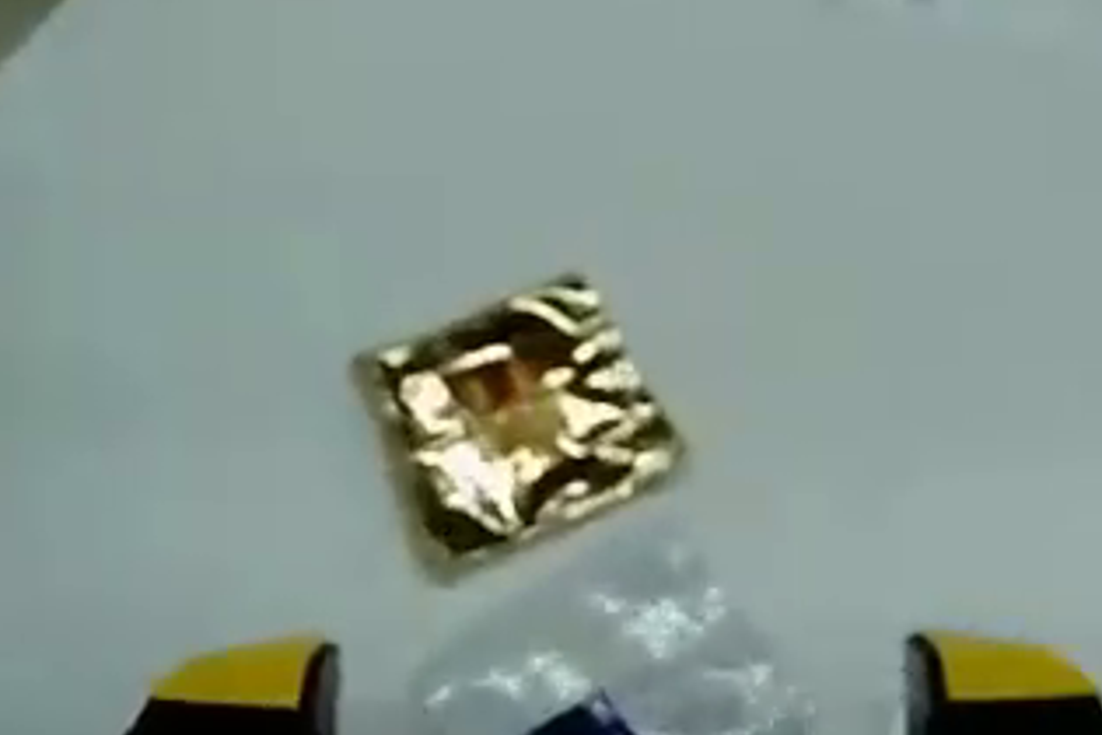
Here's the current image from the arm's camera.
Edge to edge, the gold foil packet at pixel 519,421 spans 0.062 m.
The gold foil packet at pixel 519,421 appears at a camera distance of 0.173 m.
